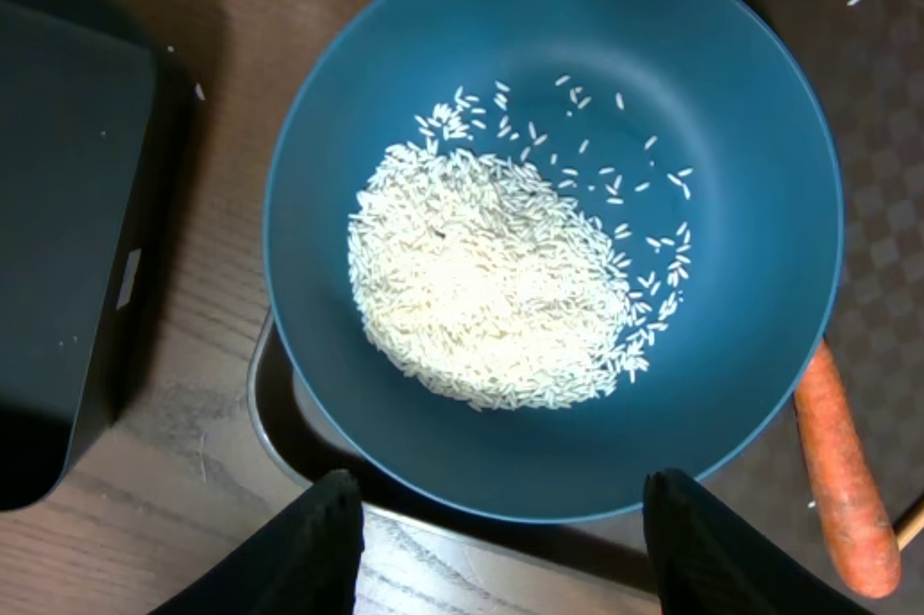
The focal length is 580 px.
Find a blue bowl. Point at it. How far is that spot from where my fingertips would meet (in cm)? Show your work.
Where the fingertips would meet: pixel (498, 500), depth ≈ 9.5 cm
Blue bowl: pixel (653, 36), depth ≈ 21.4 cm
Ahead = object depth − fingertip depth = 21.4 − 9.5 = 11.9 cm
Right of the fingertips ≈ 5.6 cm
Down from the fingertips ≈ -12.9 cm
Total distance = √(ahead² + right² + down²) = √(11.9² + 5.6² + (-12.9)²) = 18.4 cm
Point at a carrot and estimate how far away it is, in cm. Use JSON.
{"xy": [851, 510], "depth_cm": 25.1}
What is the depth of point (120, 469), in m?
0.25
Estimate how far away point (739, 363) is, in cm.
22.9
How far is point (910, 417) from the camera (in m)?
0.27
